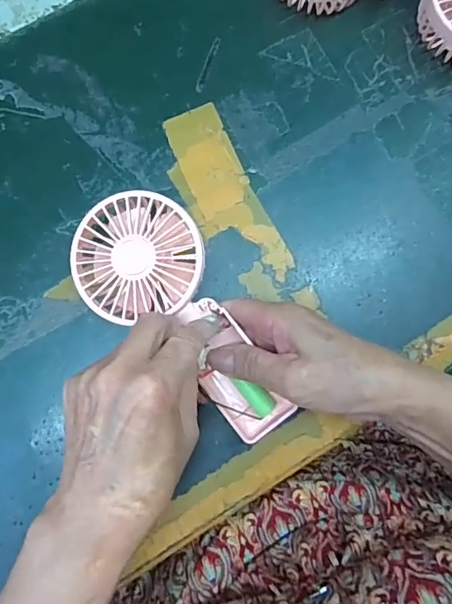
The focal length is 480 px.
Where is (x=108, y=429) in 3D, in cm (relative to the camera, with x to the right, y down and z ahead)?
(-5.8, 6.1, 24.0)

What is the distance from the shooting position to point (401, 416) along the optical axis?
0.925 ft

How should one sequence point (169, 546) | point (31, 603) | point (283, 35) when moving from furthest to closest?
1. point (283, 35)
2. point (169, 546)
3. point (31, 603)

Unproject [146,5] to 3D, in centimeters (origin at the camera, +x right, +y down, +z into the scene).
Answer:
(-6.6, -24.6, 37.1)

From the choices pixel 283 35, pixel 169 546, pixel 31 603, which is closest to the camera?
pixel 31 603

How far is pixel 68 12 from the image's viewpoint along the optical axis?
36.6 centimetres

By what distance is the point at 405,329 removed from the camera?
1.167 ft

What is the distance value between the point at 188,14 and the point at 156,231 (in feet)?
0.66

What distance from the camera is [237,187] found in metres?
0.36

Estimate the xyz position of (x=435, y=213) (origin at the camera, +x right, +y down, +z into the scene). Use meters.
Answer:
(0.161, -0.070, 0.365)

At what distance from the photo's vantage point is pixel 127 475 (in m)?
0.24

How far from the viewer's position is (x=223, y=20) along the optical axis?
1.223 ft

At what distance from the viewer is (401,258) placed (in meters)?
0.36

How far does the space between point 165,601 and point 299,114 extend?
14.80 inches

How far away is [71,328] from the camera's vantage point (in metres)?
0.34

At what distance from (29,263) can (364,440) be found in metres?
0.33

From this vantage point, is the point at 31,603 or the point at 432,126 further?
the point at 432,126

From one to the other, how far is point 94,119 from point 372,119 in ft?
0.72

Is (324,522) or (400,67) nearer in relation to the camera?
(324,522)

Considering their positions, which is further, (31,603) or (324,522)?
(324,522)

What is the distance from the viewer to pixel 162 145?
1.190 ft

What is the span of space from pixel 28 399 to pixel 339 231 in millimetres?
258

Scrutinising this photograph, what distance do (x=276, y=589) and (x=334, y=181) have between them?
0.897 feet
